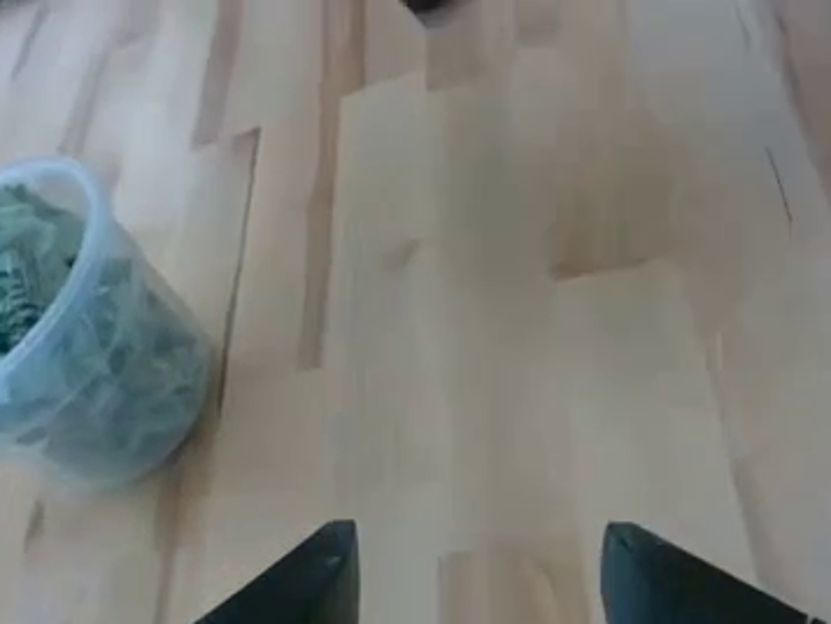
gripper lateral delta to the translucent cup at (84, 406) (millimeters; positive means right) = -117
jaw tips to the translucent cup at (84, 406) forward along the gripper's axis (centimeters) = 13.4
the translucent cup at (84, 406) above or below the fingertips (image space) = above
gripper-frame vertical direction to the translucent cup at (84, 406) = down
